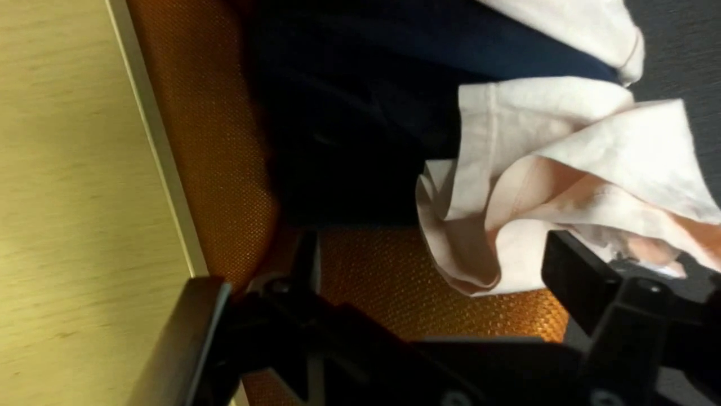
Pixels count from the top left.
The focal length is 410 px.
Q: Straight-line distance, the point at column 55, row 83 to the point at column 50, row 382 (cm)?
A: Straight line: 18.1 cm.
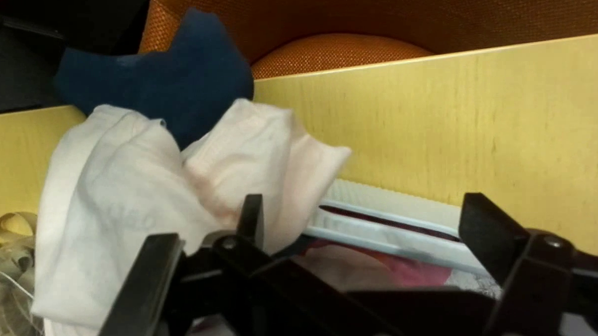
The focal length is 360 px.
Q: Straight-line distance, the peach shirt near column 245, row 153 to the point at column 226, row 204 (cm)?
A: Straight line: 2.6 cm.
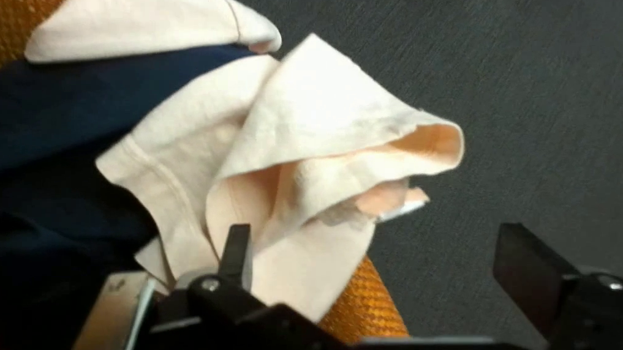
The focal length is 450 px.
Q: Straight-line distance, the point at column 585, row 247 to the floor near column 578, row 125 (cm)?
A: Straight line: 35.0 cm.
